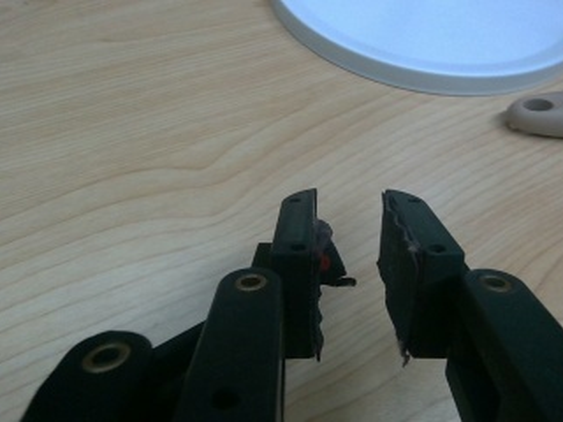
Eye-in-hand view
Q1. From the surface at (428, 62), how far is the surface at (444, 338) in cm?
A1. 15.5 cm

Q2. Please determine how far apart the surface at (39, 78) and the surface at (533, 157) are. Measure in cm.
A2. 24.6 cm

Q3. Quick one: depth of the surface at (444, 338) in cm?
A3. 8.0 cm

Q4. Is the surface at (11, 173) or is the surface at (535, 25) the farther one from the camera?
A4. the surface at (535, 25)

